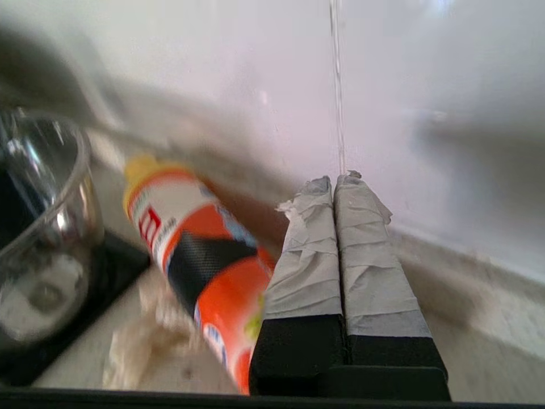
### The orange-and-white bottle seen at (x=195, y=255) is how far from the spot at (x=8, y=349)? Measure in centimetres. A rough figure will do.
12

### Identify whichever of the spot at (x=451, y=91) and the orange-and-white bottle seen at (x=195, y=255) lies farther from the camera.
orange-and-white bottle seen at (x=195, y=255)

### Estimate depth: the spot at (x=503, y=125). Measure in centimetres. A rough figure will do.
13

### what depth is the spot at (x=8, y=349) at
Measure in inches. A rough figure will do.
8

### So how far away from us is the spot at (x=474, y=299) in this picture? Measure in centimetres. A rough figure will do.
19

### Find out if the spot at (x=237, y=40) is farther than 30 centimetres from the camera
No

